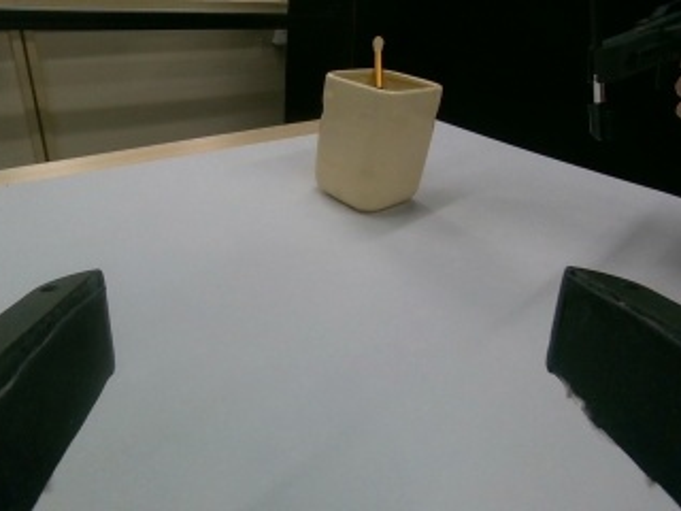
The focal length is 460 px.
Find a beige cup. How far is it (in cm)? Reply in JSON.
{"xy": [375, 135], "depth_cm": 38.4}
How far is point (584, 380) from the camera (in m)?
0.09
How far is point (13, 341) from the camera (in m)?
0.06
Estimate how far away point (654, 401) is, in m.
0.07
